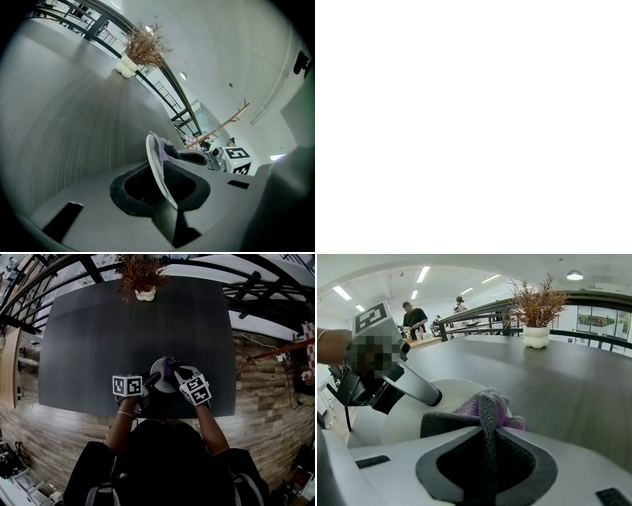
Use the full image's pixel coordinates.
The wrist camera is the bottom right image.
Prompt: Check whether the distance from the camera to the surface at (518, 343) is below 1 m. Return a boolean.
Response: True

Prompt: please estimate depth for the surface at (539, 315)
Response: About 0.303 m

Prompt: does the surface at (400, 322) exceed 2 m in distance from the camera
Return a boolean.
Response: True

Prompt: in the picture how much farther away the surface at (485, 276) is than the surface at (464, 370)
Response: About 3.412 m

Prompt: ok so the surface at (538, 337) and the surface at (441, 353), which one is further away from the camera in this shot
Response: The surface at (441, 353)

